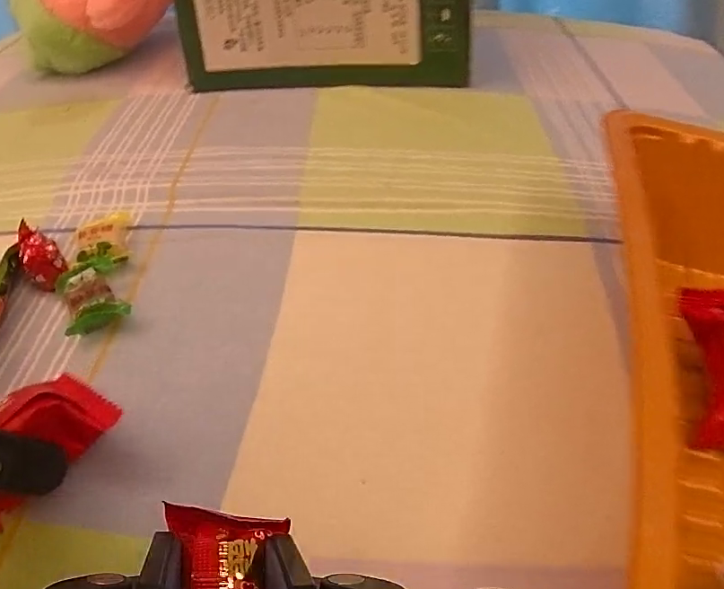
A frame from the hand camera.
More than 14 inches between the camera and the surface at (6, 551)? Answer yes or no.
no
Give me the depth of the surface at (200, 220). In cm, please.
34.1
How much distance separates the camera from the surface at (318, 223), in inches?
13.2
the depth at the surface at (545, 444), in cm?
23.4
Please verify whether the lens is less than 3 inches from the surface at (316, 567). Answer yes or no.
no
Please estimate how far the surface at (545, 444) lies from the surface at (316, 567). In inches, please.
3.7
